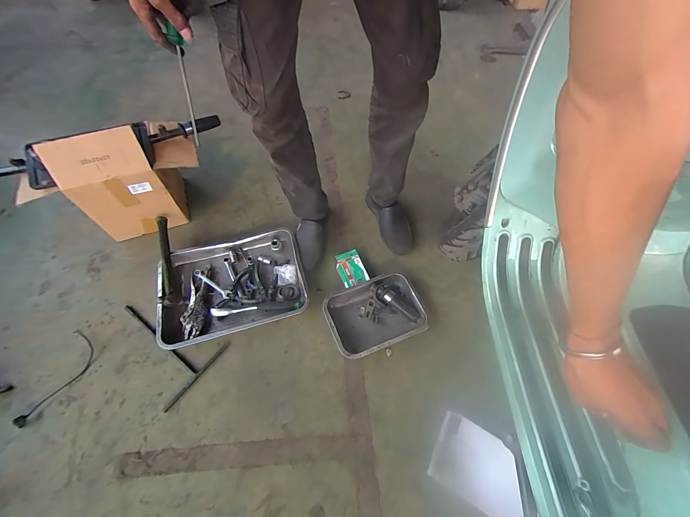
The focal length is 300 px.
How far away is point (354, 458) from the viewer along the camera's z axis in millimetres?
664

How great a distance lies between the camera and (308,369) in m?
0.759

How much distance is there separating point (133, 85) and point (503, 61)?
187.5cm

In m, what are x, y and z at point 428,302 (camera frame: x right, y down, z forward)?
(0.244, 0.130, 0.863)

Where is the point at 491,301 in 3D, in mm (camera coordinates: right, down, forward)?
(236, 70, 477)

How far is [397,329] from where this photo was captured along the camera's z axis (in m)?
0.814

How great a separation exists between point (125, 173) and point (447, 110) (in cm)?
126.5

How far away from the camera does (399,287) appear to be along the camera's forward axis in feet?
2.858

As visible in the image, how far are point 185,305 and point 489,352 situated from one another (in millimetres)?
820

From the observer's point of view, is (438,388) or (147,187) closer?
(438,388)

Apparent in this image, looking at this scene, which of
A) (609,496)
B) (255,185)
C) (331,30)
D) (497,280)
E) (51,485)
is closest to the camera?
(609,496)

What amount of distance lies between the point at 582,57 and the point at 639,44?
2.9 centimetres

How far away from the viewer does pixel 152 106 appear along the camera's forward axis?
1.359 meters

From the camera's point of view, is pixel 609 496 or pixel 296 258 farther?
pixel 296 258

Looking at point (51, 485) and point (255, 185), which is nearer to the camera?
point (51, 485)

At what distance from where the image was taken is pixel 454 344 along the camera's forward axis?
784 millimetres

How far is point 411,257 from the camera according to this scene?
0.951m

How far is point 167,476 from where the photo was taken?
648 millimetres

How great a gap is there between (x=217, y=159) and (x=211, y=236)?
1.201 feet

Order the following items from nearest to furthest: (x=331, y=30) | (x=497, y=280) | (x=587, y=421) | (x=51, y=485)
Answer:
1. (x=587, y=421)
2. (x=497, y=280)
3. (x=51, y=485)
4. (x=331, y=30)

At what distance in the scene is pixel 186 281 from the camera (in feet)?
2.846

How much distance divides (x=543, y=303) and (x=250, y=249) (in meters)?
0.762

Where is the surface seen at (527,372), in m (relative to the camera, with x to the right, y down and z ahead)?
(0.258, 0.160, 0.418)
